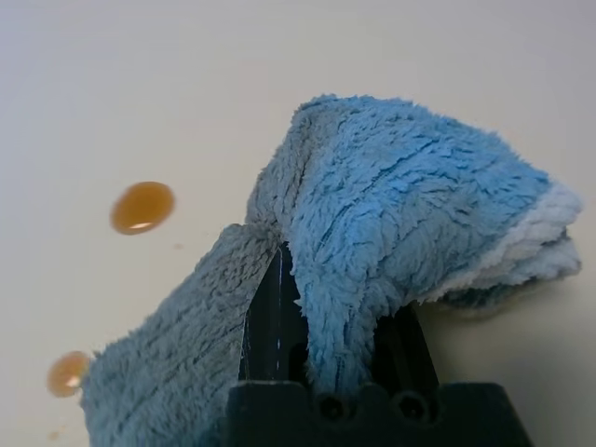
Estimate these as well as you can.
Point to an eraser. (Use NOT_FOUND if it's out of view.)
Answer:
NOT_FOUND
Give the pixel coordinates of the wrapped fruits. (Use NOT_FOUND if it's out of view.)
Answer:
NOT_FOUND
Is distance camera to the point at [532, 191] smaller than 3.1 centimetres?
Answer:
no
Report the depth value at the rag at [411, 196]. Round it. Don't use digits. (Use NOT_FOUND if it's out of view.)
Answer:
eight centimetres
